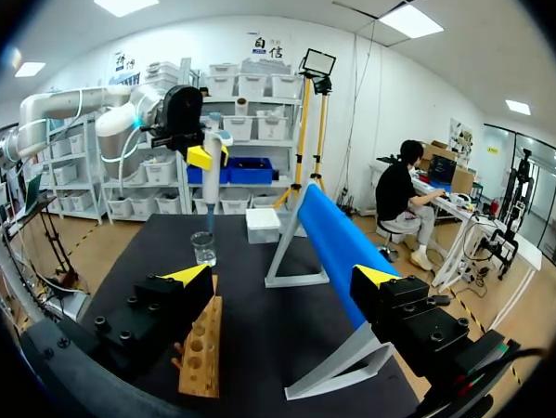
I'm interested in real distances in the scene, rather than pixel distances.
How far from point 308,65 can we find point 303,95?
307 millimetres

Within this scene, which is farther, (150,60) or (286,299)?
(150,60)

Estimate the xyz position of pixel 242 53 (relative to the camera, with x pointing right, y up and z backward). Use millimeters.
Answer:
(-439, 1838, -1764)

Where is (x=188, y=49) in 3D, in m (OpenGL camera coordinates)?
(-1.123, 1.928, -1.618)

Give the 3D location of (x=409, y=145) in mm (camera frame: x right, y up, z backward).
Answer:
(1127, 531, -1334)

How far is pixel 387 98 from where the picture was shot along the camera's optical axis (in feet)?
7.233

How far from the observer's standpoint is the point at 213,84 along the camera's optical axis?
154.3cm

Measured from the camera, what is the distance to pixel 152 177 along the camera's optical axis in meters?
1.652

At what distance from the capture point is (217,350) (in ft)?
0.915

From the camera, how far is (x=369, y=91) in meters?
2.143

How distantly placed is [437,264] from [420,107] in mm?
2493

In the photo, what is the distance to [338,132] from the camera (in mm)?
2335

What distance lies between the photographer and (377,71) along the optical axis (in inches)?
79.13

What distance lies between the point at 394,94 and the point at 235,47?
2.321 m

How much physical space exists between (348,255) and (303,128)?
1668mm

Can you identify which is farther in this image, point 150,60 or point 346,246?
point 150,60

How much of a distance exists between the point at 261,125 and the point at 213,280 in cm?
161.3

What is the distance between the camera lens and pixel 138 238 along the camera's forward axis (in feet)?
1.886

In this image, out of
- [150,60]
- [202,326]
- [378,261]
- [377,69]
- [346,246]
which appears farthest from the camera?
[377,69]

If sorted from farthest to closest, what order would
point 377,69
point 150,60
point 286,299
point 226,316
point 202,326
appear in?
point 377,69, point 150,60, point 286,299, point 226,316, point 202,326

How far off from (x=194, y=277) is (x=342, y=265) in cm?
16.4

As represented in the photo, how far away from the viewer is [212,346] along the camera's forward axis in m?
0.243

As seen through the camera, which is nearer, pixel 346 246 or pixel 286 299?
pixel 346 246
